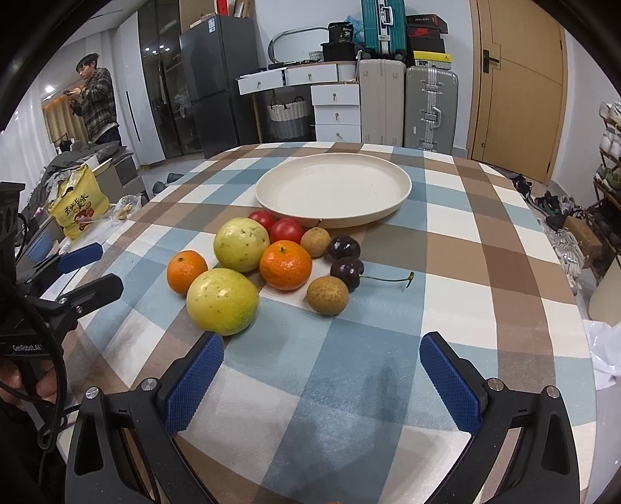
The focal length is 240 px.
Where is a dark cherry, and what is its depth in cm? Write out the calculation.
Location: (344, 245)
Edges: (327, 248), (359, 245)
Size in pixels = √((359 - 327)² + (248 - 245)²) = 32 px
Physical size ≈ 3.0 cm
Distance from the camera = focal length · physical size / size in pixels = 240 · 3.0 / 32 = 22.5 cm
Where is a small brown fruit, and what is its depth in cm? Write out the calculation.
Location: (326, 294)
Edges: (306, 295), (348, 295)
Size in pixels = 348 - 306 = 42 px
Physical size ≈ 3.2 cm
Distance from the camera = focal length · physical size / size in pixels = 240 · 3.2 / 42 = 18.3 cm
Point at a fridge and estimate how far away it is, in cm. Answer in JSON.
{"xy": [212, 86], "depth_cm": 187.0}
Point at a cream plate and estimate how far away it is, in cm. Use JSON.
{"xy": [346, 189], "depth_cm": 33.5}
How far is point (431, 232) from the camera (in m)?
0.26
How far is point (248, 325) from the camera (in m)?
0.19
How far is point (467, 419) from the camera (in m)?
0.06
